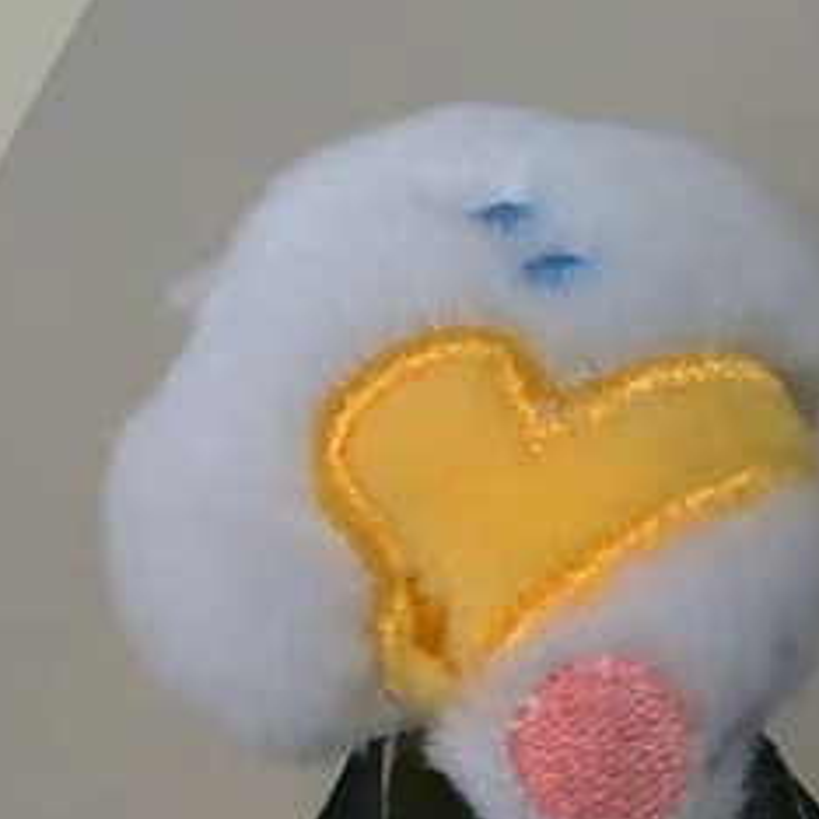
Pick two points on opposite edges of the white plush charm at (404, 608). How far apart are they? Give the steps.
Physical size ≈ 3.9 cm
Endpoints: (108, 509), (758, 728)
Apparent size = √((758 - 108)² + (728 - 509)²) = 686 px
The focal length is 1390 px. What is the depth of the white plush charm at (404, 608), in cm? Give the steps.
Depth = focal length × physical size / apparent size = 1390 × 3.9 / 686 = 7.9 cm
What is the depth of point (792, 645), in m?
0.07
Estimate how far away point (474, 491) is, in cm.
7.6
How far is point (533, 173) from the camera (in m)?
0.08
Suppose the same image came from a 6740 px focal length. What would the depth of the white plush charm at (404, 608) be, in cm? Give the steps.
Depth = focal length × physical size / apparent size = 6740 × 3.9 / 686 = 38.3 cm
